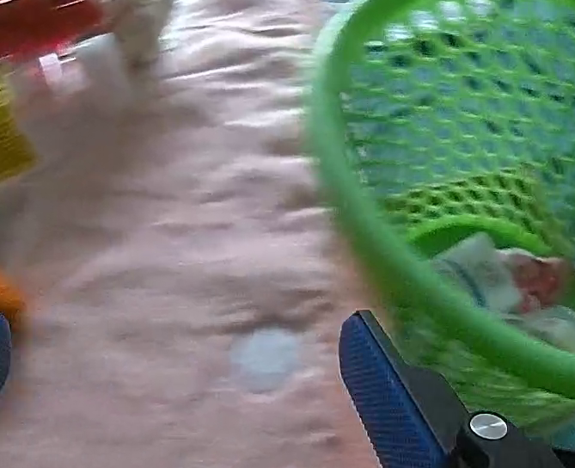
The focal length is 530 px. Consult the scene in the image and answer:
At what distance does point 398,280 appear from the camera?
17.8 centimetres

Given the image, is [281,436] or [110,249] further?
[110,249]

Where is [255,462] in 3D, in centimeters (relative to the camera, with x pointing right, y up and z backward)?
(-0.7, -6.9, -15.1)

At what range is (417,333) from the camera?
0.180m

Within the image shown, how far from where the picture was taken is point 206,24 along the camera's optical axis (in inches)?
11.37

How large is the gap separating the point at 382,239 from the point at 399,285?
0.056 feet

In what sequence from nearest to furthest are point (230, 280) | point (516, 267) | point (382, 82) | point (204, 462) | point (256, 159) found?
point (204, 462) < point (230, 280) < point (256, 159) < point (382, 82) < point (516, 267)

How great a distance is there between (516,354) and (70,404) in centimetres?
14.8

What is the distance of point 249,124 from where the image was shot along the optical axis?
232mm

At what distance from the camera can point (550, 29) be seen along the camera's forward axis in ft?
1.008

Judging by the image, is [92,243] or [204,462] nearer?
[204,462]

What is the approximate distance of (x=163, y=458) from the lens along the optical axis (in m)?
0.153

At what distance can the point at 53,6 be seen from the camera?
229 mm

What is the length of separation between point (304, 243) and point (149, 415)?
81 mm

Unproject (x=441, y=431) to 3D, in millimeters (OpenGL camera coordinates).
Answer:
(27, -33, -81)

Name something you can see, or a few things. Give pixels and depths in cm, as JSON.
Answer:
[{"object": "green basket", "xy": [547, 174], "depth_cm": 39.3}]

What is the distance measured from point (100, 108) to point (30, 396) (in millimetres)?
134

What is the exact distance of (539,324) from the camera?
1.080 feet
